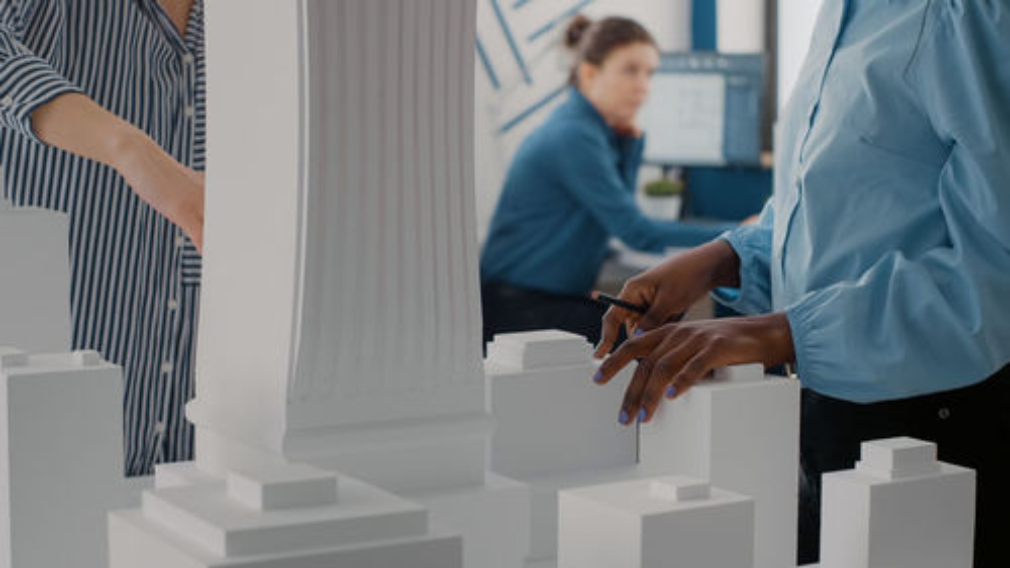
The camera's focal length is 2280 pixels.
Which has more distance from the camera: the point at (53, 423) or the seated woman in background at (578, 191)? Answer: The seated woman in background at (578, 191)
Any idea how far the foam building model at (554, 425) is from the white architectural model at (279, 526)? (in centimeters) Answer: 39.7 cm
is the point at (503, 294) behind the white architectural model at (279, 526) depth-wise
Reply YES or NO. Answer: YES
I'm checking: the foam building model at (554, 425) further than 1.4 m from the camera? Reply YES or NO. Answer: YES
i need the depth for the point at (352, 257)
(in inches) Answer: 91.8 in
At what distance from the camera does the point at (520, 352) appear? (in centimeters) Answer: 245.8 cm
